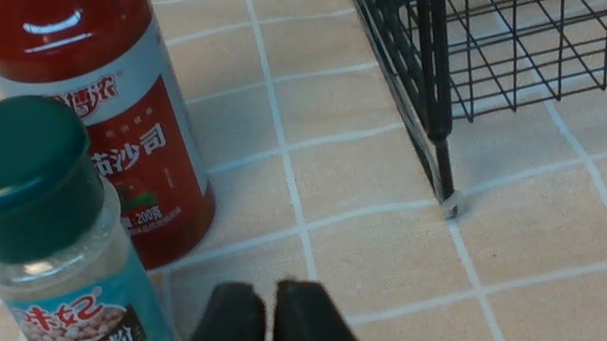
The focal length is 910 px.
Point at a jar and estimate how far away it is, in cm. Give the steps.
Pixel: (60, 264)
Endpoints: (2, 301), (121, 221)
Size in the image = √((121 − 2)² + (301 − 221)²) = 143 px
True size ≈ 3.3 cm
Depth = focal length × true size / size in the image = 910 × 3.3 / 143 = 21.0 cm
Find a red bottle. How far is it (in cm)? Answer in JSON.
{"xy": [73, 41], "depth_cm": 23.9}
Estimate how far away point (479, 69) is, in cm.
33.7
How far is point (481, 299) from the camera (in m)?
0.266
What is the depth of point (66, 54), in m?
0.240
